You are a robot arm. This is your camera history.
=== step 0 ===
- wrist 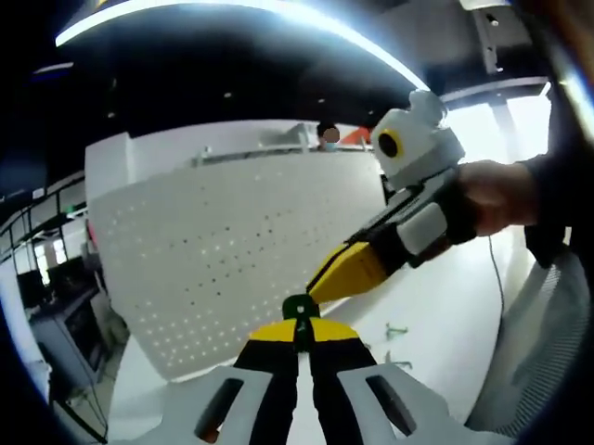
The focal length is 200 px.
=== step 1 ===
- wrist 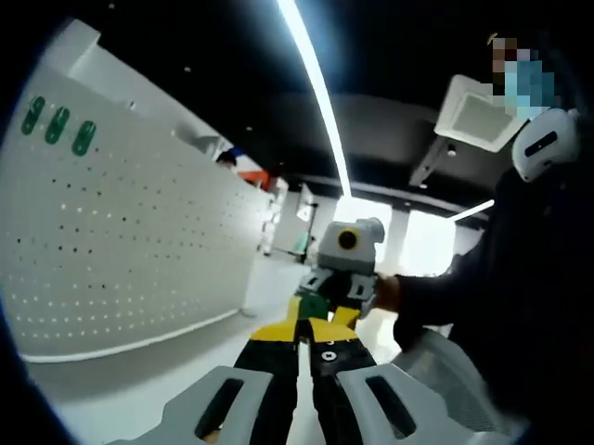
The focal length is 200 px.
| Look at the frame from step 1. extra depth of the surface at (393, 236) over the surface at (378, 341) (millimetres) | 4568 |
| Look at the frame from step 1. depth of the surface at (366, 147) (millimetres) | 3397 |
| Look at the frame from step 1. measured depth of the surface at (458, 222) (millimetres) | 4488 |
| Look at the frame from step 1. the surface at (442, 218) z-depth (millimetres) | 4674 |
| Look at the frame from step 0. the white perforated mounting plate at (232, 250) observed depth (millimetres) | 325 |
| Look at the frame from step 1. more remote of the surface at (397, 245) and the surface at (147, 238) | surface at (397, 245) |
